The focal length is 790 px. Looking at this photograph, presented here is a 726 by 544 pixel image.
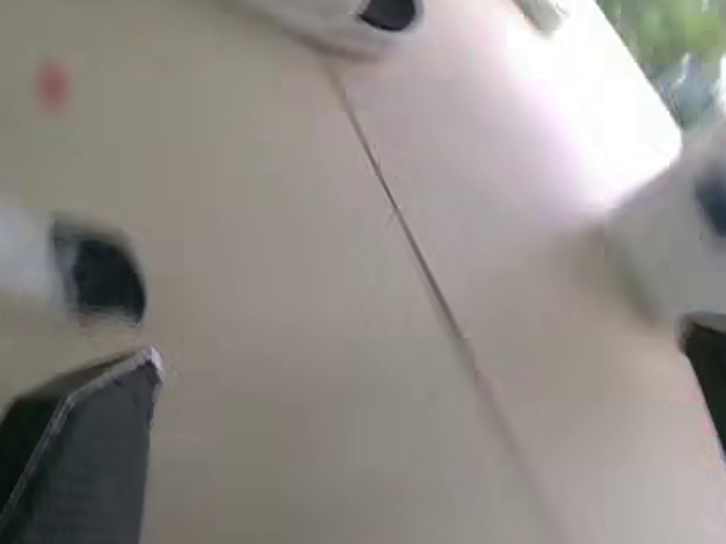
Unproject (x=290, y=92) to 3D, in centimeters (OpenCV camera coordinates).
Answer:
(-3.0, -7.3, 32.8)

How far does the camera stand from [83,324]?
194 millimetres

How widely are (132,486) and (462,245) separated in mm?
284

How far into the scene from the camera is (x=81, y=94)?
0.243 metres

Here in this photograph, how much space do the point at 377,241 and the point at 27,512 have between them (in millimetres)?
260

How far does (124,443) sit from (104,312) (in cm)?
11.6

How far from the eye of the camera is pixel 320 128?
0.331 m

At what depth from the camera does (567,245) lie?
45.0 cm

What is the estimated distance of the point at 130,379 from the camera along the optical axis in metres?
0.094

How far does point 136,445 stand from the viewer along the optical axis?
0.099 meters

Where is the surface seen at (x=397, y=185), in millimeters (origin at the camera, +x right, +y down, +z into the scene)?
(15, -38, 351)

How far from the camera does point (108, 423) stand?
0.086 meters

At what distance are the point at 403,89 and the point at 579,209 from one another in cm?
15.5

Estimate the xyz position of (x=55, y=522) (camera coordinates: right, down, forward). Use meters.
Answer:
(-0.027, 0.022, 0.068)

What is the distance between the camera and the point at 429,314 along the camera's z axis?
320 millimetres

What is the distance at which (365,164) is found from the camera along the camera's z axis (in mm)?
342

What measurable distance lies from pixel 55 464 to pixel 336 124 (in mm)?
283
